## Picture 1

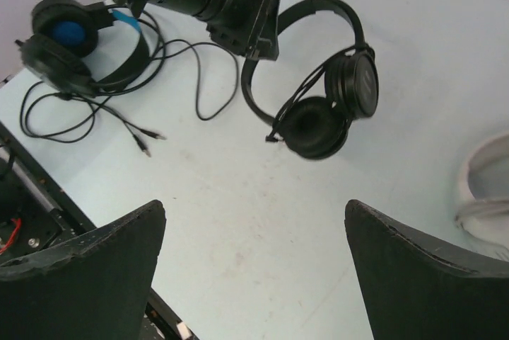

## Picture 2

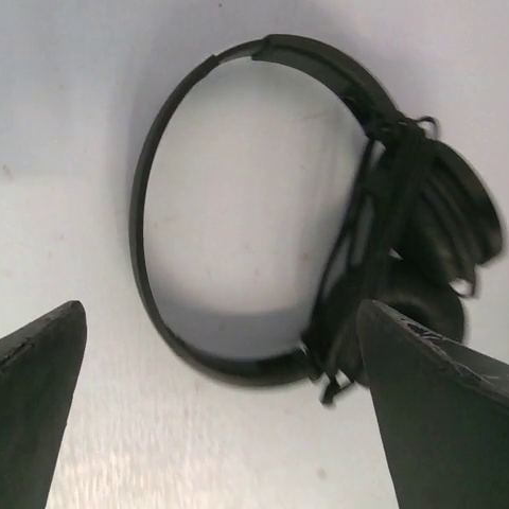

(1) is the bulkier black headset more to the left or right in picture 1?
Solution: Left.
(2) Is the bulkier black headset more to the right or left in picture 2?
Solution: Right.
